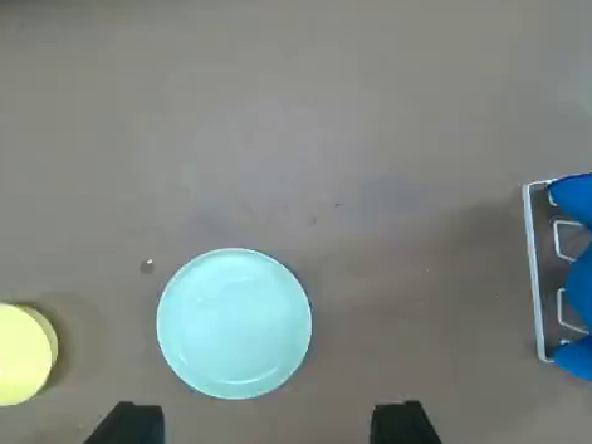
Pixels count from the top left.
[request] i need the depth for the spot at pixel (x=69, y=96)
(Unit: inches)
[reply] 22.8
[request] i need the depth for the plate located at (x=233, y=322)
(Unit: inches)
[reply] 23.1
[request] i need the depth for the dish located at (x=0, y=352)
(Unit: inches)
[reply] 22.7
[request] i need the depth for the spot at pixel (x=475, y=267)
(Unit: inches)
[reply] 23.5
